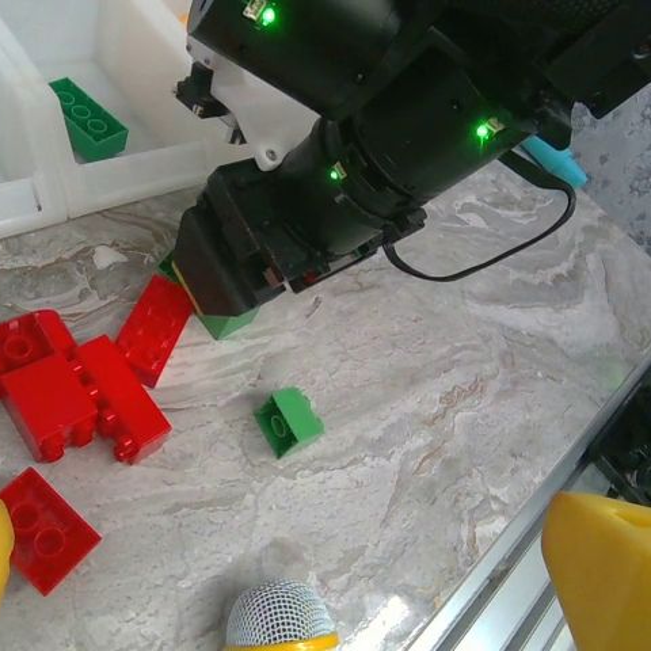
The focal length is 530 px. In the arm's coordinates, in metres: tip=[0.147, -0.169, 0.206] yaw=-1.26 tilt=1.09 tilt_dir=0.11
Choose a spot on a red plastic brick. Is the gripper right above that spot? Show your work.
Red plastic brick: at (53, 539)
Going straight down, the gripper lands at: (124, 628)
Offset right in the image ≈ -0.039 m
Offset up in the image ≈ 0.032 m
Image right, in the arm's axes = (cos(yaw), sin(yaw)) = (cos(-1.26), sin(-1.26)) = (0.306, -0.952)
Image up, in the arm's axes = (-sin(yaw), cos(yaw)) = (0.952, 0.306)
Move = offset right · image right + offset up · image up = -0.039 · (0.306, -0.952) + 0.032 · (0.952, 0.306) = (0.019, 0.047) m
Target = tip + move = (0.147, -0.169) + (0.019, 0.047) = (0.166, -0.122) m
Distance to move = √(0.019² + 0.047²) = 0.051 m
Lined up (within 0.02 m)? 0.051 ≥ 0.02, so no
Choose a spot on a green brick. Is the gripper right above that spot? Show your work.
Green brick: at (289, 423)
Going straight down, the gripper lands at: (124, 628)
Offset right in the image ≈ 0.071 m
Offset up in the image ≈ 0.101 m
Image right, in the arm's axes = (cos(yaw), sin(yaw)) = (cos(-1.26), sin(-1.26)) = (0.306, -0.952)
Image up, in the arm's axes = (-sin(yaw), cos(yaw)) = (0.952, 0.306)
Move = offset right · image right + offset up · image up = 0.071 · (0.306, -0.952) + 0.101 · (0.952, 0.306) = (0.118, -0.037) m
Target = tip + move = (0.147, -0.169) + (0.118, -0.037) = (0.265, -0.206) m
Distance to move = √(0.118² + (-0.037)²) = 0.124 m
Lined up (within 0.02 m)? 0.124 ≥ 0.02, so no
